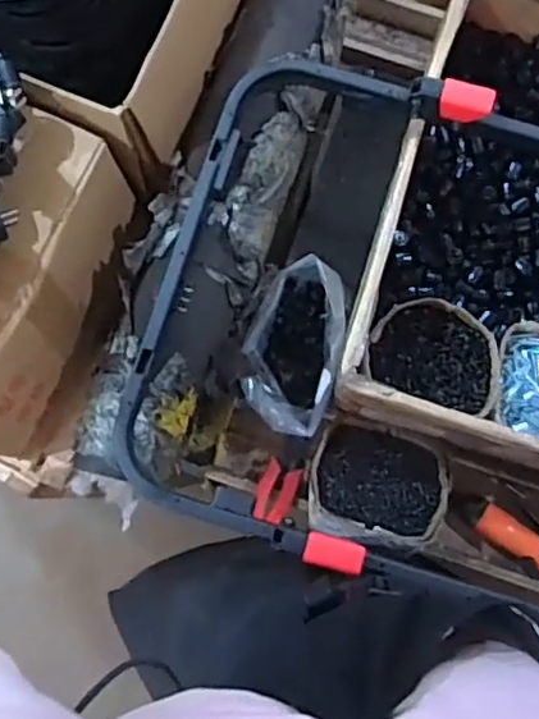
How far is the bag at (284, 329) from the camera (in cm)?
89.5
